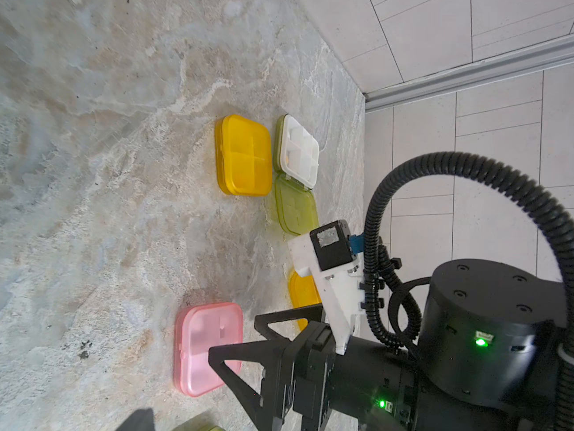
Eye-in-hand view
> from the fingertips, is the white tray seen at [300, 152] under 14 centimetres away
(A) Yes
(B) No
(B)
